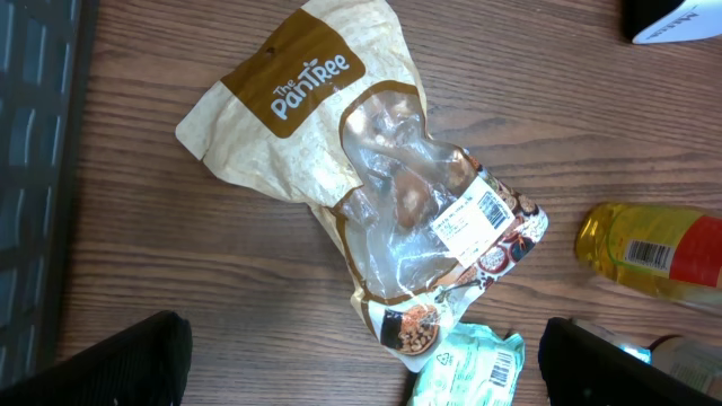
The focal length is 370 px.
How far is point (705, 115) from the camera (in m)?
0.304
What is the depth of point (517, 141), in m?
0.277
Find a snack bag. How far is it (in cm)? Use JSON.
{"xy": [305, 129], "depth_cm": 20.1}
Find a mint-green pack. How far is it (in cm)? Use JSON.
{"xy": [469, 373], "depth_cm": 26.0}
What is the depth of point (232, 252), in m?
0.247
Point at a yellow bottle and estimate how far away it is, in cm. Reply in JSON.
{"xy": [650, 246], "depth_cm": 23.3}
